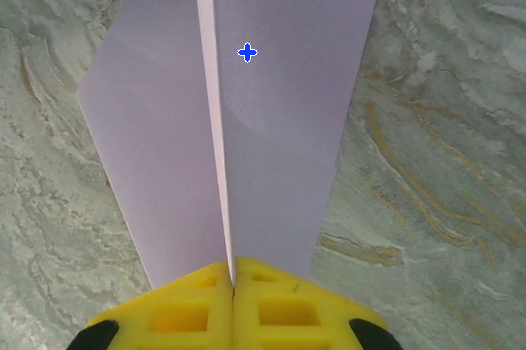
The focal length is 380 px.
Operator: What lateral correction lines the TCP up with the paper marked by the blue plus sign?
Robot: Right by 0.006 m.
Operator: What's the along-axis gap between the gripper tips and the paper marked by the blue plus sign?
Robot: Around 0.068 m.
